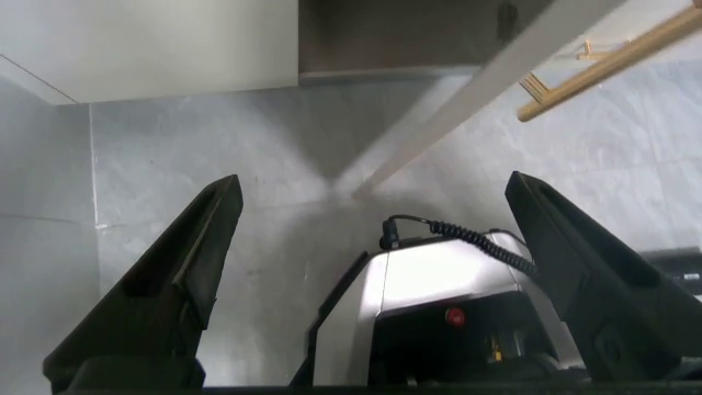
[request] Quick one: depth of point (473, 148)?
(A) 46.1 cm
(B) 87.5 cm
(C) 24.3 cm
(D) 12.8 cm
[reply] B
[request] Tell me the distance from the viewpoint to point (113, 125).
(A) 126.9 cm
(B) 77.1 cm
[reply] B
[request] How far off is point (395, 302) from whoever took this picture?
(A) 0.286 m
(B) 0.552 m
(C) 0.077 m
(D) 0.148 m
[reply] B
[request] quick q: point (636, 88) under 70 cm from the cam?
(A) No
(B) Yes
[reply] A
